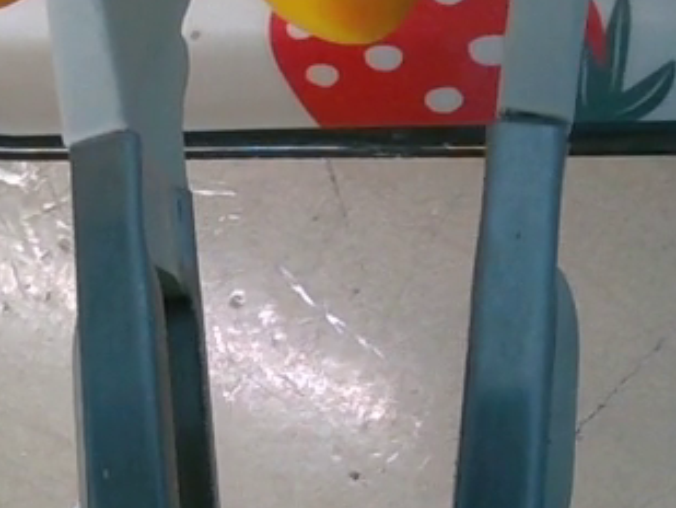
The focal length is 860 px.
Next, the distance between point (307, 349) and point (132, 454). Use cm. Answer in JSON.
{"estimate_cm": 13.4}
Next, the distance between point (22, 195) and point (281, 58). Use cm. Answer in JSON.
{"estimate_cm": 6.9}
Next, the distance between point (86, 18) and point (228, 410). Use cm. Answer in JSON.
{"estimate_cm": 14.5}
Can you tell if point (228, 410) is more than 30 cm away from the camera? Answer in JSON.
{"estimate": false}
